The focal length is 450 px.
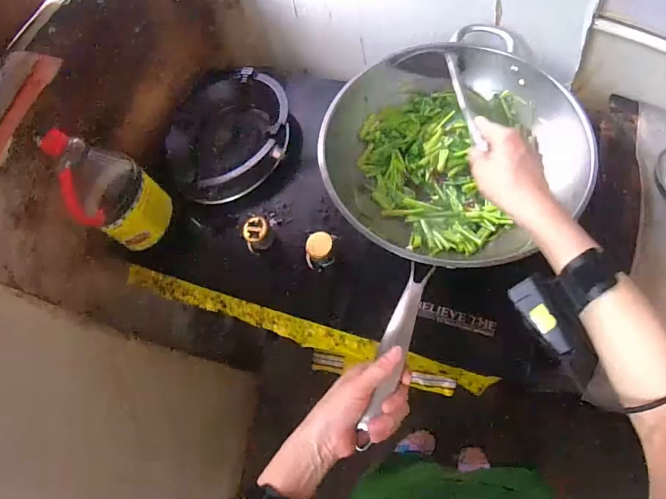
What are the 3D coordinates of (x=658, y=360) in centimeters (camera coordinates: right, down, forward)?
(24.5, 7.8, 26.5)

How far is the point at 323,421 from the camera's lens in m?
0.392

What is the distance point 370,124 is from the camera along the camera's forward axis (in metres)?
0.619

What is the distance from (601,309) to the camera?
0.943 feet

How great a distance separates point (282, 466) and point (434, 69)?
55.8 cm

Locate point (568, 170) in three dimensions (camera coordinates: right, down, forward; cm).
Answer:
(30.2, -11.3, 52.1)

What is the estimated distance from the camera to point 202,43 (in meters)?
0.776

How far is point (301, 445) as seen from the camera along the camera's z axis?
1.248 feet

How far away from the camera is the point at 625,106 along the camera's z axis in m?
0.624

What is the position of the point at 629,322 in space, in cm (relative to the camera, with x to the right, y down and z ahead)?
(22.0, 4.9, 27.6)

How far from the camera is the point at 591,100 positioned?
0.660m

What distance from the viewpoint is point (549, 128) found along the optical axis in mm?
545

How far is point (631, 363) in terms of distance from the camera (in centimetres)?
27.1
